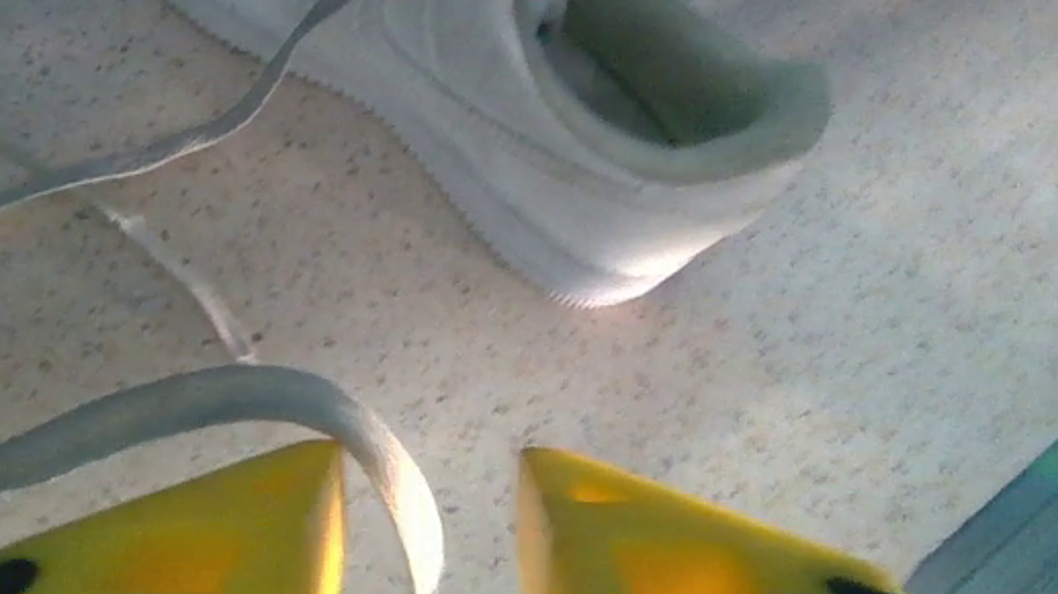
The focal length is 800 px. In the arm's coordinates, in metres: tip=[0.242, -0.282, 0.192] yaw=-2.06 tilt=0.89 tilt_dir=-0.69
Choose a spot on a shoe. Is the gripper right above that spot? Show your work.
Shoe: pixel (604, 136)
Where the gripper would land: (301, 511)
Error right in the picture ~ 0.069 m
Error up in the picture ~ 0.094 m
Picture right, in the arm's axes = (cos(yaw), sin(yaw)) = (cos(-2.06), sin(-2.06)) = (-0.470, -0.883)
Picture up, in the arm's axes = (-sin(yaw), cos(yaw)) = (0.883, -0.470)
Move = error right * picture right + error up * picture up = 0.069 * (-0.470, -0.883) + 0.094 * (0.883, -0.470) = (0.051, -0.105) m
Target = tip + move = (0.242, -0.282) + (0.051, -0.105) = (0.293, -0.387) m
Length of the move = sqrt(0.051**2 + (-0.105)**2) = 0.117 m
Lined up (within 0.02 m)? 0.117 >= 0.02, so no
